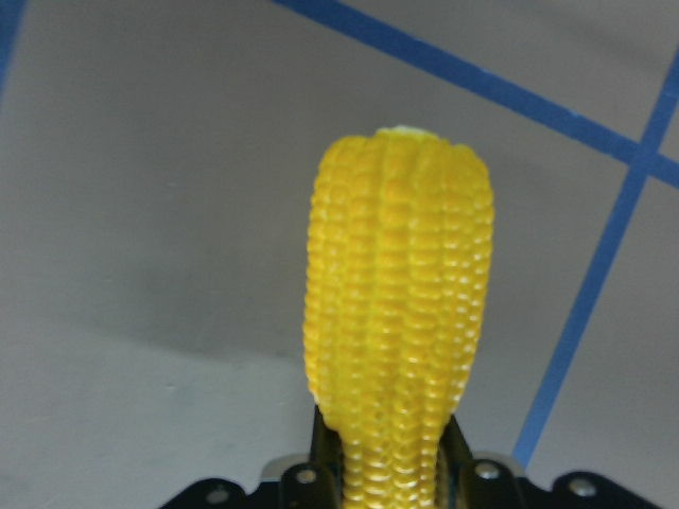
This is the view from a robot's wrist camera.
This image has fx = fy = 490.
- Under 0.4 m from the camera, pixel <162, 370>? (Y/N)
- Y
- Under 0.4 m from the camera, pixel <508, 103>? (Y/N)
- Y
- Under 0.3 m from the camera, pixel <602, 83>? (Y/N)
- Y
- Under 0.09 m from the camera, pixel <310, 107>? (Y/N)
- N
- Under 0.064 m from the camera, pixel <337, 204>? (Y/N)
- N
